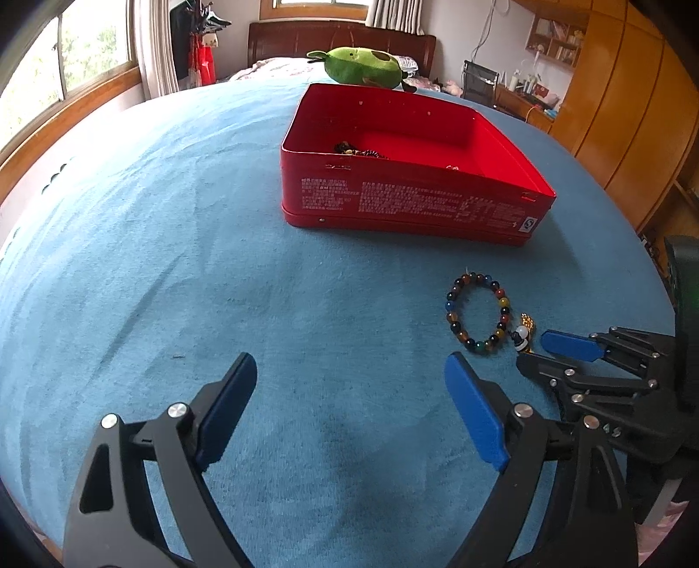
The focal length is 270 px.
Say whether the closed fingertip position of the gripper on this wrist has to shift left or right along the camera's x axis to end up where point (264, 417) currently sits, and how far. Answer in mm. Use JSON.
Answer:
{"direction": "left", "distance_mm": 48}

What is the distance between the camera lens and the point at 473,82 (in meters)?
1.632

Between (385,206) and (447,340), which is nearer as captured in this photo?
(447,340)

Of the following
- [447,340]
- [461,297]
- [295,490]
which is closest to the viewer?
[295,490]

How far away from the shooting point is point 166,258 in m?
0.182

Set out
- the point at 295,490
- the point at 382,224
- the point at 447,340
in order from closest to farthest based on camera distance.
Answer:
1. the point at 295,490
2. the point at 447,340
3. the point at 382,224

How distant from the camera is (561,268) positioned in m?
0.235

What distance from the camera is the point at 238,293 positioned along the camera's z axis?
174mm

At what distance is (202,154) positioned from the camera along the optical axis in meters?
0.273

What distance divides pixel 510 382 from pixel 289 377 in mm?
152

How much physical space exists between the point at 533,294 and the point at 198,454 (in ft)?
0.867

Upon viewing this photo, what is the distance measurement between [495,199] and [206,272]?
0.775 feet

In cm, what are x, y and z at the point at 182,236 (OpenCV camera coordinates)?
(-14.4, -4.4, 19.6)

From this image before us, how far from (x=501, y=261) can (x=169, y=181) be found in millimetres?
364

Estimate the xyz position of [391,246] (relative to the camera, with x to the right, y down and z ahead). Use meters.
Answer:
(0.033, -0.033, 0.215)

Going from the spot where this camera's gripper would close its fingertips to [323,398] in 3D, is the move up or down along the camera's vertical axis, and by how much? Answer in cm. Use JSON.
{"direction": "down", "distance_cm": 2.9}

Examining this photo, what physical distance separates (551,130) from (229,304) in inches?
96.30

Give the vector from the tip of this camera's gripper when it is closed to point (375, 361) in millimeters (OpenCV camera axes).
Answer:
(16, 11, 30)

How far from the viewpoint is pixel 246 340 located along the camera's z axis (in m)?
0.157

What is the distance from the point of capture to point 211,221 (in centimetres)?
20.8

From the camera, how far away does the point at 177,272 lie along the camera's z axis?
176mm

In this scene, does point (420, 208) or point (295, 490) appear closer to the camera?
point (295, 490)

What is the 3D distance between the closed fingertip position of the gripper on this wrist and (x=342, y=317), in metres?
0.047

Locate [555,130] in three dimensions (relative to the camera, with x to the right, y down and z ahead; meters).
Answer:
(1.618, -1.241, 1.373)

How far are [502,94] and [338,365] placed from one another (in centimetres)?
296.3

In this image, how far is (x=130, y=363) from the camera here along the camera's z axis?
0.436 ft

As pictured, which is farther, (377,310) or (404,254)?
(404,254)
